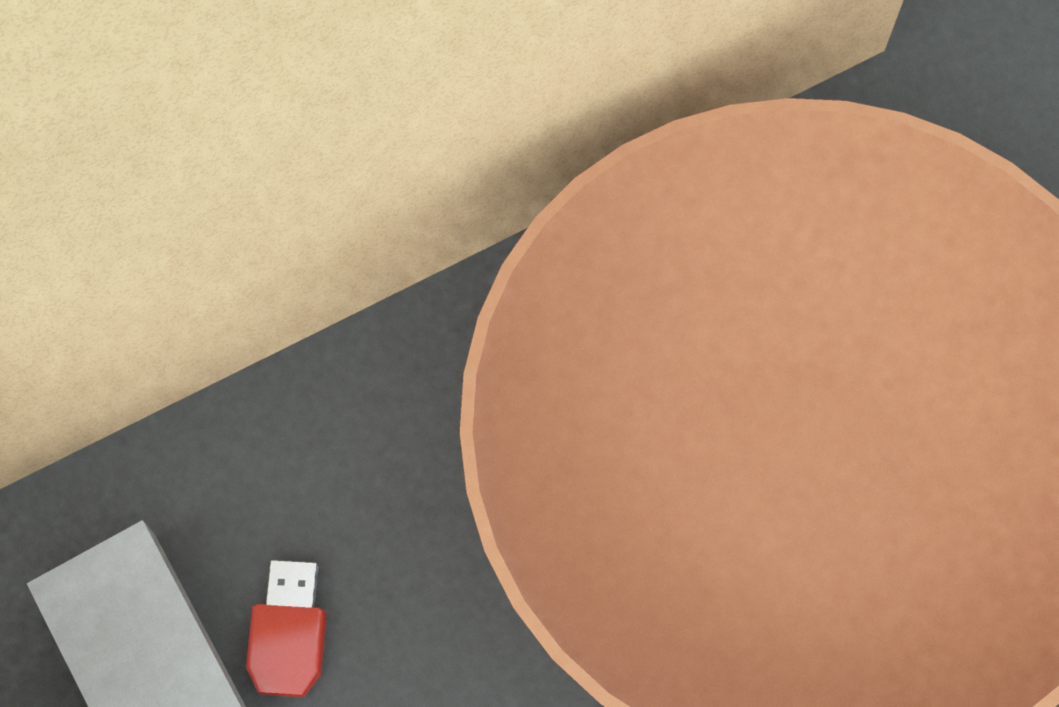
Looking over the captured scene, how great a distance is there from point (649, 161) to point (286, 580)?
14.2 centimetres

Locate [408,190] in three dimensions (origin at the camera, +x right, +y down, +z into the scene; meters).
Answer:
(-0.030, -0.040, 0.458)

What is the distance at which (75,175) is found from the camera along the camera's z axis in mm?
371

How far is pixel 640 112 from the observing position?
1.600ft

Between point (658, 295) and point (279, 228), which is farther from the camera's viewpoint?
point (658, 295)

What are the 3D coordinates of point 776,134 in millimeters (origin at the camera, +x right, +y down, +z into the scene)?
(63, -56, 475)

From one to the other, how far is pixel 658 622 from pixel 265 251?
0.136 metres

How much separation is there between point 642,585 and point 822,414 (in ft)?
0.223

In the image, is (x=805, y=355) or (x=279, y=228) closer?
(x=279, y=228)

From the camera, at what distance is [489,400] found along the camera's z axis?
45.7cm

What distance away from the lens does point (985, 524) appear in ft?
1.582

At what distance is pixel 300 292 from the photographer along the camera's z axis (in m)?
0.481

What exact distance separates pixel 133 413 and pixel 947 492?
21.5 cm

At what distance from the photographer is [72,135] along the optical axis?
1.173 feet

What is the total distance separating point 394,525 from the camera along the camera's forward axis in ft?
1.618

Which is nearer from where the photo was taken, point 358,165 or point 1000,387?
point 358,165

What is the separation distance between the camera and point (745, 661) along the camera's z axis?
472 mm
